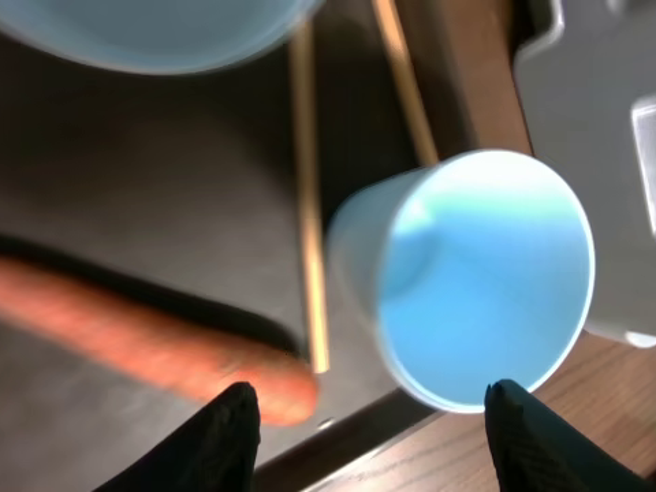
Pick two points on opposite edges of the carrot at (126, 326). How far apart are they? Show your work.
Physical size ≈ 2.3 cm
Edges: (113, 367), (134, 304)
Apparent size = √((134 - 113)² + (367 - 304)²) = 66 px
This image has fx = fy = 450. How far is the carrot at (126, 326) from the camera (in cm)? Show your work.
Distance = focal length × physical size / apparent size = 450 × 2.3 / 66 = 15.7 cm
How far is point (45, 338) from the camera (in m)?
0.160
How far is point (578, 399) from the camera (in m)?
0.267
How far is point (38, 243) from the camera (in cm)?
15.6
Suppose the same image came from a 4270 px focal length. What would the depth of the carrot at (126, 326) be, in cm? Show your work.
Distance = focal length × physical size / apparent size = 4270 × 2.3 / 66 = 148.8 cm
